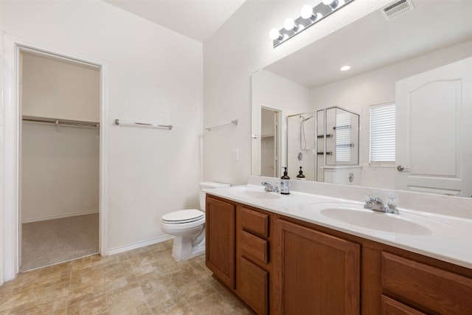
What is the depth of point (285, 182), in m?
1.558
